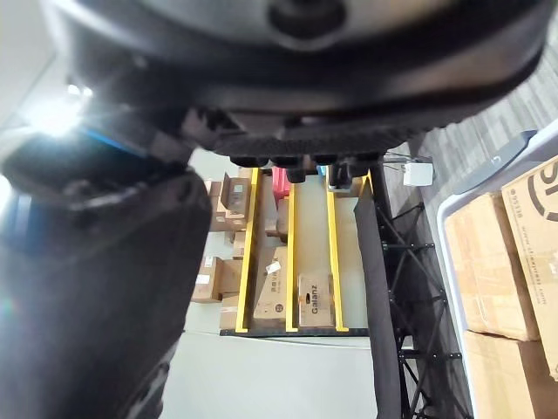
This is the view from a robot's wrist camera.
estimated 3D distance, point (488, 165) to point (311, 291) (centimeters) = 186.0
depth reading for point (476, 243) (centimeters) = 43.3
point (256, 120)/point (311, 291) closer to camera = point (256, 120)
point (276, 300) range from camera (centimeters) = 208.6
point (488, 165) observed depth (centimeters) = 42.9
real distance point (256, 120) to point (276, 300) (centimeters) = 215.0
